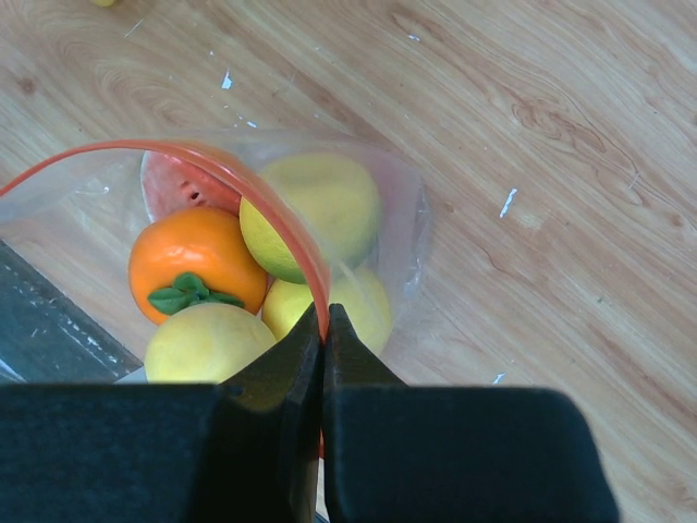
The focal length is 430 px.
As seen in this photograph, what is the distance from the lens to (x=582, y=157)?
34.0cm

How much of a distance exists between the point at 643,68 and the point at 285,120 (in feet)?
0.96

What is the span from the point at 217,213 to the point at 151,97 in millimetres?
183

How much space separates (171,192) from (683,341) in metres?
0.40

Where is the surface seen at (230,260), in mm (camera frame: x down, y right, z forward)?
(1, -62, 226)

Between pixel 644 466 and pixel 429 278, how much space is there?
0.23 m

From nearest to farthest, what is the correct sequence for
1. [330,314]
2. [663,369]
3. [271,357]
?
[271,357], [330,314], [663,369]

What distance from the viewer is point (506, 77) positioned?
1.127 ft

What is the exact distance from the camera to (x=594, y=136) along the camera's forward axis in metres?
0.34

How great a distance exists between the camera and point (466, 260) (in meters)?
0.34

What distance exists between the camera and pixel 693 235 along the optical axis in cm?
33.6

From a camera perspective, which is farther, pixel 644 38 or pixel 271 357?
pixel 644 38

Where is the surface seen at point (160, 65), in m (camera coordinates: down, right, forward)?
(-0.163, -0.156, 0.354)

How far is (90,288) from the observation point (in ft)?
1.16

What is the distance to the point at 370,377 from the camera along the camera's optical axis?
83 millimetres

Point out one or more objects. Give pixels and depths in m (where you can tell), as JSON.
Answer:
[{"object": "zip-top bag", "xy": [408, 218], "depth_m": 0.339}, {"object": "red slice", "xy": [174, 182], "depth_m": 0.249}, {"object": "zipper", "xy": [131, 144]}]

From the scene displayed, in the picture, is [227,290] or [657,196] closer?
[227,290]

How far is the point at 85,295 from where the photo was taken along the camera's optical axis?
352 mm
